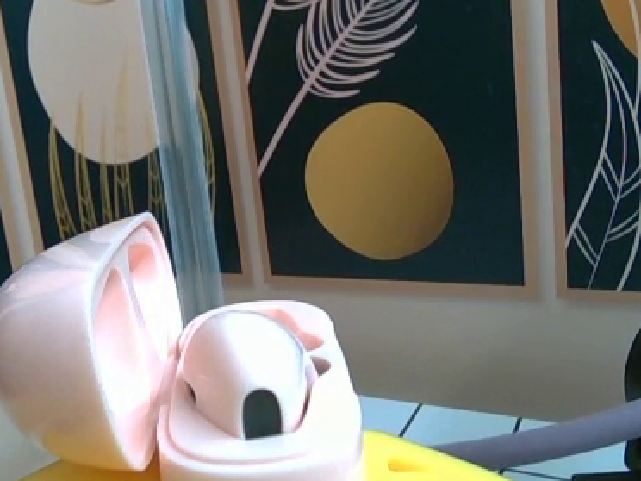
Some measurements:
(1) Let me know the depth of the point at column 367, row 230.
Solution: approximately 79.9 centimeters
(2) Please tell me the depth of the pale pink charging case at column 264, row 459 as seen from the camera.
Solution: approximately 6.2 centimeters
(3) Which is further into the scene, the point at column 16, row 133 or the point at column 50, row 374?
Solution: the point at column 16, row 133
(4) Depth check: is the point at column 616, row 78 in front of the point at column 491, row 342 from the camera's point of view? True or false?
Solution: true
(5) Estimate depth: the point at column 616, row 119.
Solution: approximately 66.2 centimeters
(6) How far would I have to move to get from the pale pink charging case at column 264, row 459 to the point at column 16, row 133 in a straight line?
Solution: approximately 66.8 centimeters
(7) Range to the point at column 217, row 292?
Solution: approximately 90.3 centimeters
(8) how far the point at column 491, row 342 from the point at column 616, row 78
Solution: approximately 30.1 centimeters
